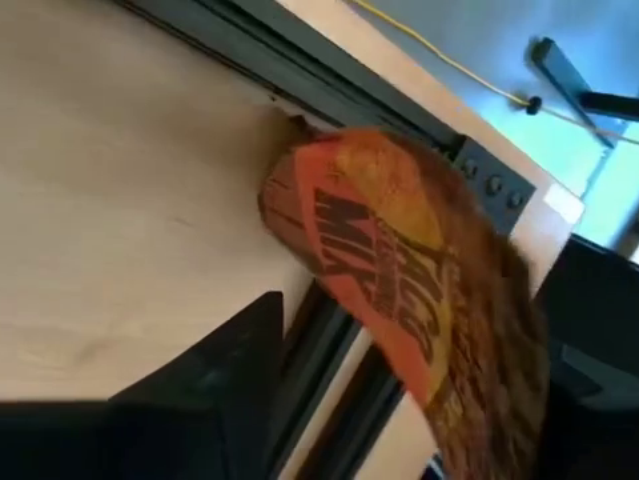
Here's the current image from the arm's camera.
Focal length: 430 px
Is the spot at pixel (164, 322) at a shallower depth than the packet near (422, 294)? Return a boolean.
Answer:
False
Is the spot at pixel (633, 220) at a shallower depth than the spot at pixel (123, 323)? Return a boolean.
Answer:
False
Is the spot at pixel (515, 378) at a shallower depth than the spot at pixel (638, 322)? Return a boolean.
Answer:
True
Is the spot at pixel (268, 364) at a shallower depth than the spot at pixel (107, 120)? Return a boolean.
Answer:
True
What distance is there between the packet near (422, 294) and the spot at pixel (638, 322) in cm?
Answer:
132.0
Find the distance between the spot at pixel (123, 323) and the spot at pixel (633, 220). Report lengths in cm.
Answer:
282.4
